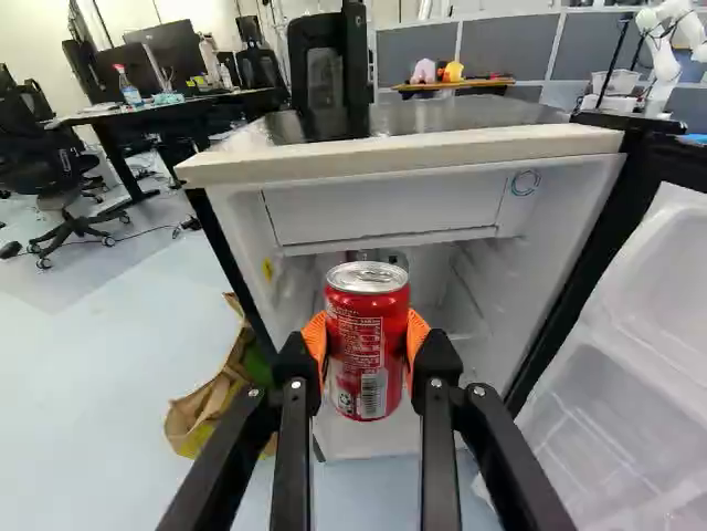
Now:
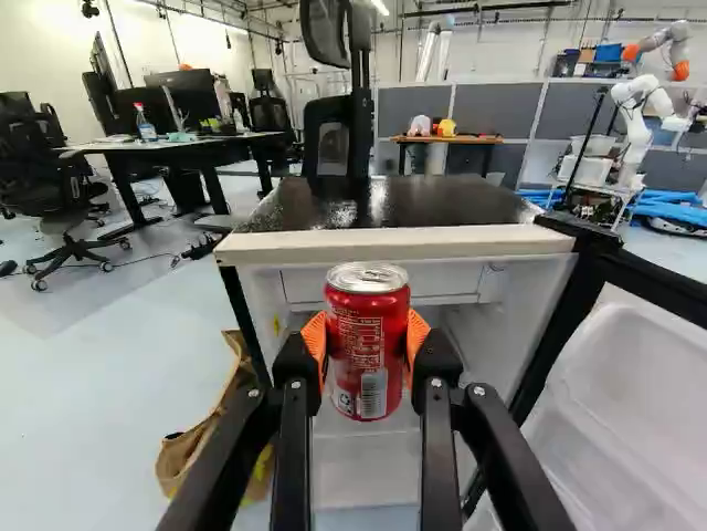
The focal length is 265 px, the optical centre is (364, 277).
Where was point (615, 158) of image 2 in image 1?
[639, 97]
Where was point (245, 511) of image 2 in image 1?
[261, 464]
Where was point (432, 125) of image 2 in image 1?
[437, 70]
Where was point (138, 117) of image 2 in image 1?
[120, 80]
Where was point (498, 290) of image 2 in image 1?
[521, 220]
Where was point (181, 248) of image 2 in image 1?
[181, 219]
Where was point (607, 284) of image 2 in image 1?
[663, 185]
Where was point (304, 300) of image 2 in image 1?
[298, 241]
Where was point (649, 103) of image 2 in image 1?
[678, 30]
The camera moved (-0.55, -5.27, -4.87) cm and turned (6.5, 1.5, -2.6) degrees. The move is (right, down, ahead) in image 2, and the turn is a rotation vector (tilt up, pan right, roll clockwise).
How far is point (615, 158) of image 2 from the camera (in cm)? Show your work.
Match in image 1: (639, 97)
Lens distortion: too large to triangulate
Estimated depth ≈ 224.4 cm
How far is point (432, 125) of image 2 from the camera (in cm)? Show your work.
Match in image 1: (437, 70)
Lens distortion: small
With the camera's turn undone = (437, 70) rotated by (-6.5, -1.5, 2.6) degrees = (432, 119)
Disparity in y = 119 − 125 = -6 px, too small to triangulate
Estimated depth ≈ 283.8 cm
